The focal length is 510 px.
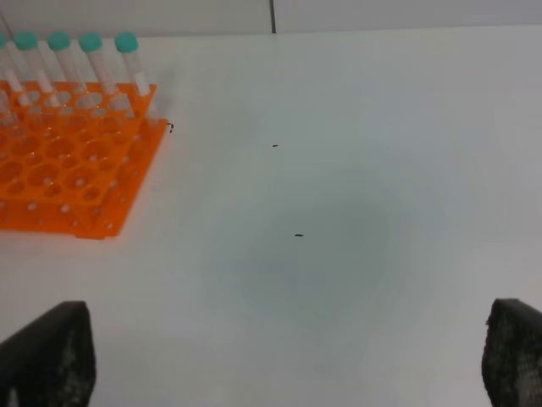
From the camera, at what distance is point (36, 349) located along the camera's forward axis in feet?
0.304

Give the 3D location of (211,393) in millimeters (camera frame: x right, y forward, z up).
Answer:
(-43, 380, -137)

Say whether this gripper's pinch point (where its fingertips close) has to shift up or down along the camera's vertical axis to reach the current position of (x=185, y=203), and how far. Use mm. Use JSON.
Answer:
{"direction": "up", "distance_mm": 35}

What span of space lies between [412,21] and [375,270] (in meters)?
0.402

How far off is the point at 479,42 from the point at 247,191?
0.371m

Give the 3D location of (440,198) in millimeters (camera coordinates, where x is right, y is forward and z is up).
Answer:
(162, 484, 8)

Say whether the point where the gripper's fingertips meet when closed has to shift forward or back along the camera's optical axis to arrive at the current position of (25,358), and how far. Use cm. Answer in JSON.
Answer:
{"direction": "back", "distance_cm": 3.0}

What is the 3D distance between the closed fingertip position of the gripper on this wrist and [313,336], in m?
0.293

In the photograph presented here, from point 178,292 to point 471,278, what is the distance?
0.808 feet

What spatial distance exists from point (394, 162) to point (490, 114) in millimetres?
129

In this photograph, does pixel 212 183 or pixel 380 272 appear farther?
pixel 212 183

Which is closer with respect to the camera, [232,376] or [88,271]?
[232,376]

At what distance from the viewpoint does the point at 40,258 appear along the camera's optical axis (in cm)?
48.4

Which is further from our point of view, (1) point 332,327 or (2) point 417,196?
(2) point 417,196

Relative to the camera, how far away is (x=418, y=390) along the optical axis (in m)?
0.366

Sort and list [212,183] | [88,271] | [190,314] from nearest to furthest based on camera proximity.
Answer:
[190,314], [88,271], [212,183]

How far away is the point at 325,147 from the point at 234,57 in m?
0.221

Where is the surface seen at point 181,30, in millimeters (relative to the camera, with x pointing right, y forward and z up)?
(-125, 736, 253)

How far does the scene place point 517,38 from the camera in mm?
650

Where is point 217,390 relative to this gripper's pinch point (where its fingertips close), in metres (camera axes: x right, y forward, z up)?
(-0.043, 0.260, -0.105)

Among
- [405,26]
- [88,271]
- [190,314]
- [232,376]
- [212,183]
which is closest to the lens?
[232,376]

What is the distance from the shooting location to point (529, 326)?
102 millimetres

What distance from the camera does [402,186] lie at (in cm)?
50.0

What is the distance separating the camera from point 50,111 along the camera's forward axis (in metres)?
0.545

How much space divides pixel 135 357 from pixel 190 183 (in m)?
0.192

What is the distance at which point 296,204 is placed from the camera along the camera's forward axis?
0.497 m

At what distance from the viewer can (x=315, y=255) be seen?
454mm
